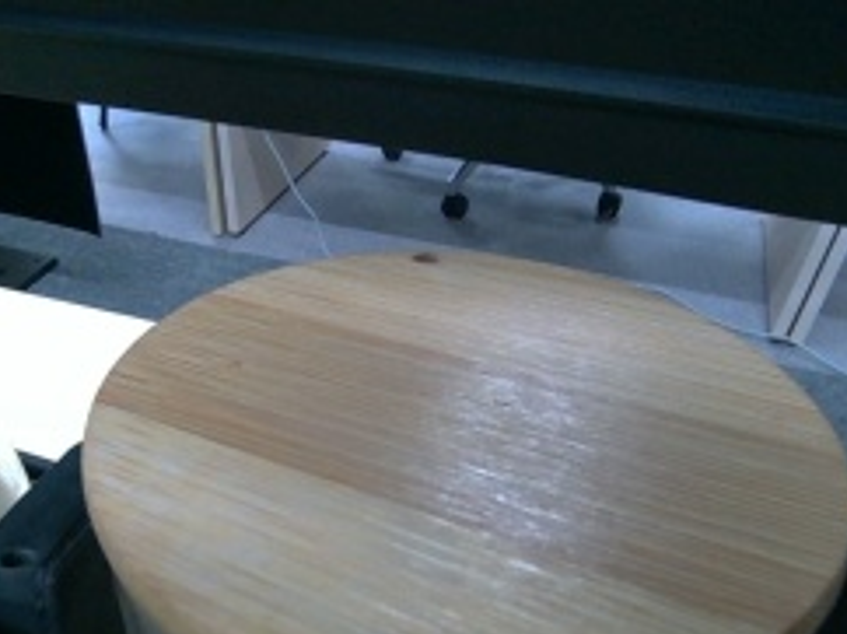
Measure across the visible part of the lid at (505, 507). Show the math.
Real size ≈ 6.3 cm
Endpoints: (85, 455), (845, 550)
Apparent size = sqrt((845 - 85)^2 + (550 - 455)^2) = 766 px
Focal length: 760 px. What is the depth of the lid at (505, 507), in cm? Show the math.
Distance = focal length * real size / apparent size = 760 * 6.3 / 766 = 6.3 cm
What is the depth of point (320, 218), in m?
1.858
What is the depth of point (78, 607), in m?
0.074
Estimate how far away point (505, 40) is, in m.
0.138
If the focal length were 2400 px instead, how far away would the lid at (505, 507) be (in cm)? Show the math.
Distance = focal length * real size / apparent size = 2400 * 6.3 / 766 = 19.7 cm
